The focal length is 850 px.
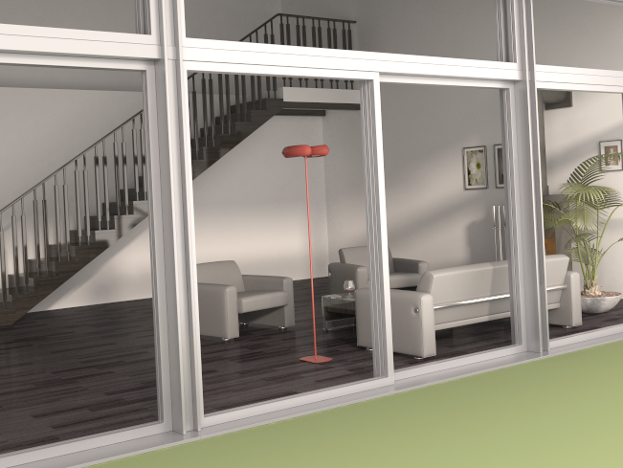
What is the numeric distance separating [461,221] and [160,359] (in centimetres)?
755

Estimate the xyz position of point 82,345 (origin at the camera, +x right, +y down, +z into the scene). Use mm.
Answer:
(-2261, 1105, 8348)

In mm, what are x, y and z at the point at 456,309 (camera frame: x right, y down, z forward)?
(1218, 635, 7262)

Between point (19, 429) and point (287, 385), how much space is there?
1.91 meters

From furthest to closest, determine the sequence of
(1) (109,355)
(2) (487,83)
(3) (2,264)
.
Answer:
(3) (2,264) > (1) (109,355) > (2) (487,83)

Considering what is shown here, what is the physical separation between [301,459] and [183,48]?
2.44m

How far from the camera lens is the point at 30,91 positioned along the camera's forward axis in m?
11.2

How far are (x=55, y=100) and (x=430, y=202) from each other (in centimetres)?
548

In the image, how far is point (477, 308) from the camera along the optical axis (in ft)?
24.4

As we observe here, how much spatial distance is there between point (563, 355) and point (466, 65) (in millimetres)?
2437

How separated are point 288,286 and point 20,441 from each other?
4112 millimetres

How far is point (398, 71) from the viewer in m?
6.05

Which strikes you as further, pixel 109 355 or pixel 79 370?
pixel 109 355

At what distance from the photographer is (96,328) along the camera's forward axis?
373 inches

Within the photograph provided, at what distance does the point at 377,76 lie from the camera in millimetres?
5938

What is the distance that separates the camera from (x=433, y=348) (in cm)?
696

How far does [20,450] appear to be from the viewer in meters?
4.58

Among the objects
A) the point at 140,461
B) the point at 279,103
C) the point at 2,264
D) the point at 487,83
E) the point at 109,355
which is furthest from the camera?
the point at 279,103

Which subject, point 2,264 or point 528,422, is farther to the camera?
point 2,264

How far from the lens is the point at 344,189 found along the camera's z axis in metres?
13.9

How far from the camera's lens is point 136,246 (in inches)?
478

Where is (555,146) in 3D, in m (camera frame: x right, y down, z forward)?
(3.01, -1.08, 10.59)
